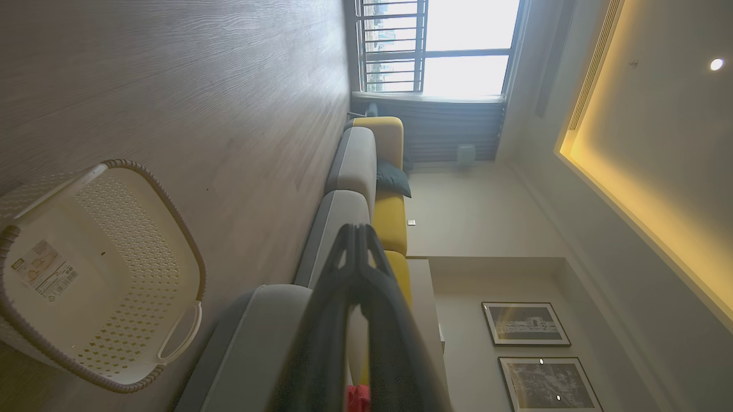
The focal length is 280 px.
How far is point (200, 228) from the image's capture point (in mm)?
732

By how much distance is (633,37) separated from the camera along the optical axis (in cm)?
236.0

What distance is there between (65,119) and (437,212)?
9.578 ft

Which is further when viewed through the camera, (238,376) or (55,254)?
(238,376)

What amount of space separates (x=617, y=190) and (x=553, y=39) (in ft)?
6.073

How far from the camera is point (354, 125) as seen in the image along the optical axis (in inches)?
114.60

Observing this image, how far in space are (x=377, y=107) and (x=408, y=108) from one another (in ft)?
1.299

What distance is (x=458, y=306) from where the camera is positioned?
92.78 inches

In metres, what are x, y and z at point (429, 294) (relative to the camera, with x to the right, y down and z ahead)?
(0.517, 0.759, 2.187)

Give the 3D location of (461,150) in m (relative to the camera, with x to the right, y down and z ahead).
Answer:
(1.251, -0.608, 3.580)

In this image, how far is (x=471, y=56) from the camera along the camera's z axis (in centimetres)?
347.8

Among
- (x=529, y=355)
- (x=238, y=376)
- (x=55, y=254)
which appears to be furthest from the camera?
(x=529, y=355)

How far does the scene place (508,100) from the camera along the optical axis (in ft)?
11.335

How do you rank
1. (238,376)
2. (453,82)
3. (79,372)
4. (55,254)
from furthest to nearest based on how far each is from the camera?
(453,82) > (238,376) > (55,254) > (79,372)

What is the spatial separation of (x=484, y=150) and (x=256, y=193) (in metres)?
3.470

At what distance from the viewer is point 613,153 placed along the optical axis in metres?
2.517

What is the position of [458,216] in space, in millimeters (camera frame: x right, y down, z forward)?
(1004, 193, 2965)

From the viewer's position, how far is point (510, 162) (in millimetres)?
3828

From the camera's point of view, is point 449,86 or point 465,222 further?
point 449,86

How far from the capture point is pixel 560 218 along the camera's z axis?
2.790 meters

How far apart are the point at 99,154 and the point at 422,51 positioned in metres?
3.673

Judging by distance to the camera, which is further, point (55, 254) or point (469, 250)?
point (469, 250)

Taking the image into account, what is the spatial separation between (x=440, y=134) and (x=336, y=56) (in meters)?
1.753
